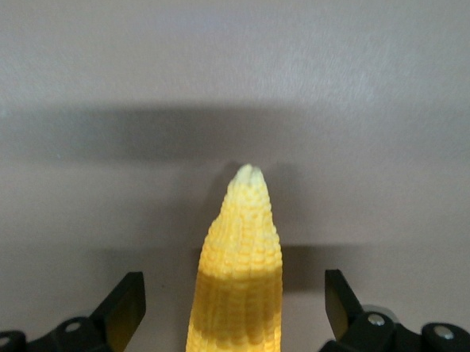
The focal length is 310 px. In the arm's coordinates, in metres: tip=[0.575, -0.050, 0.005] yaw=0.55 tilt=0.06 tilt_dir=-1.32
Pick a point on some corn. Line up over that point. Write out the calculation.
Corn: pixel (236, 306)
Spot straight below the gripper: (235, 274)
Offset right in the picture ≈ 0.002 m
Offset up in the picture ≈ 0.000 m
Picture right, in the arm's axes = (cos(yaw), sin(yaw)) = (cos(0.55), sin(0.55)) = (0.853, 0.523)
Picture up, in the arm's axes = (-sin(yaw), cos(yaw)) = (-0.523, 0.853)
Move = offset right * picture right + offset up * picture up = 0.002 * (0.853, 0.523) + 0.000 * (-0.523, 0.853) = (0.002, 0.001) m
Target = tip + move = (0.575, -0.050) + (0.002, 0.001) = (0.577, -0.049) m
Distance to move = sqrt(0.002^2 + 0.001^2) = 0.002 m
Lined up to begin with (within 0.02 m)? 0.002 < 0.02, so yes
